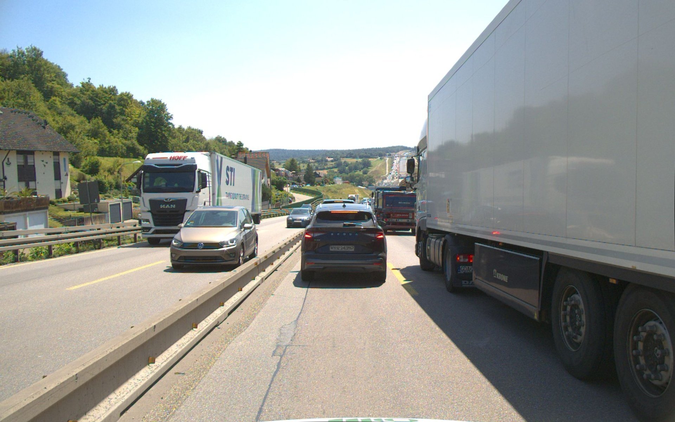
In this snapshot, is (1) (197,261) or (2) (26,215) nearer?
(1) (197,261)

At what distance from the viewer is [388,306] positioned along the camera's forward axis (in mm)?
9040

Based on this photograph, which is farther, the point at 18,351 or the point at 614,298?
the point at 18,351

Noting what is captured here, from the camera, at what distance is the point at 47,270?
14.3 metres

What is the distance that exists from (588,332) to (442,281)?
22.8 feet

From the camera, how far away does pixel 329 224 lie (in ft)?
36.9

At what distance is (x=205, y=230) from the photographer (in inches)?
608

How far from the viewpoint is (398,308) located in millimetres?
8818

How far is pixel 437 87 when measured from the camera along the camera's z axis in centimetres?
1188

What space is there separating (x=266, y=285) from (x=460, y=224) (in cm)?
406

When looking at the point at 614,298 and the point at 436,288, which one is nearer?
the point at 614,298

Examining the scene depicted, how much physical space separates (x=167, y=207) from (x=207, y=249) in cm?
1025

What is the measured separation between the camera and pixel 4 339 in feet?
21.7

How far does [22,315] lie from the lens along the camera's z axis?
8.15 m

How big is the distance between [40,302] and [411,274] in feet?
25.0

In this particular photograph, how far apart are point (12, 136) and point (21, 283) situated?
192ft

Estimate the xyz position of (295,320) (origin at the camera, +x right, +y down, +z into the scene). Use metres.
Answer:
(-0.67, 1.52, 8.02)

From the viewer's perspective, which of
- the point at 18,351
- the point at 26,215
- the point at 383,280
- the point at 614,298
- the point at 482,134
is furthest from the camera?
the point at 26,215

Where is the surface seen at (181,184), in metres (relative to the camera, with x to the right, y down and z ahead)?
(-6.96, -0.94, 24.47)

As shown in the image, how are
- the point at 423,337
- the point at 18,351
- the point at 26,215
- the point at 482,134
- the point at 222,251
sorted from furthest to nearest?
the point at 26,215
the point at 222,251
the point at 482,134
the point at 423,337
the point at 18,351

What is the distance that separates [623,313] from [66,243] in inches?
757

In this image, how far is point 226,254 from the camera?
14872 mm

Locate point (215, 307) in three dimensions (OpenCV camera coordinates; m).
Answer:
(-1.70, 1.27, 7.57)
